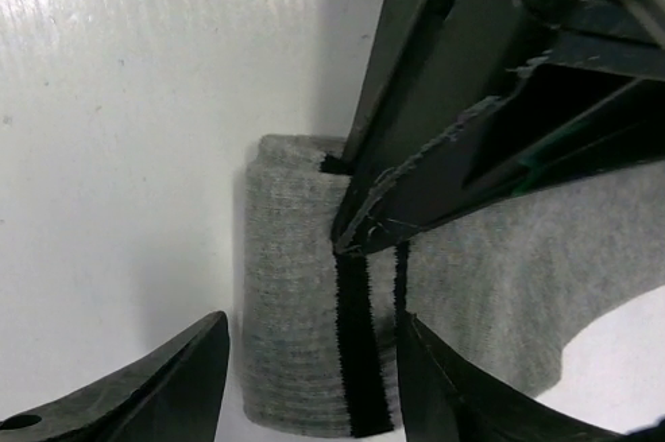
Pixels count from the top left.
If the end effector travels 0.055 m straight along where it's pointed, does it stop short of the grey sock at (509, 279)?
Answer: No.
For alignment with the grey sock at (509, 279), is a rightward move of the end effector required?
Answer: Yes.
